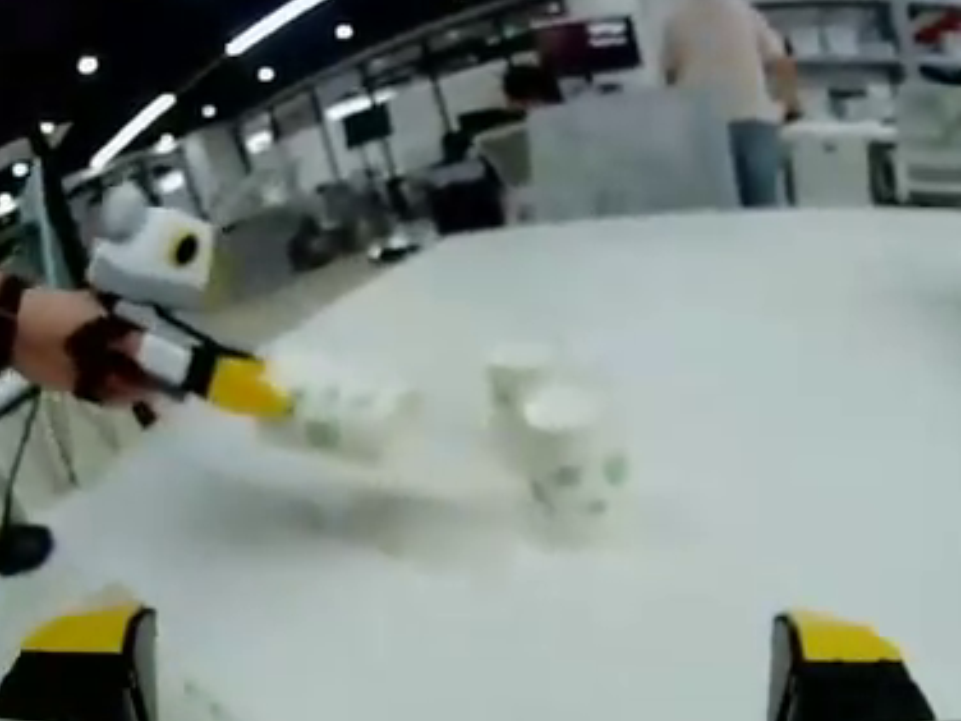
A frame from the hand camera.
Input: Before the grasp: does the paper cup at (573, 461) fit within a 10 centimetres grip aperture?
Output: yes
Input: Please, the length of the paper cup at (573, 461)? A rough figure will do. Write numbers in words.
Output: eight centimetres
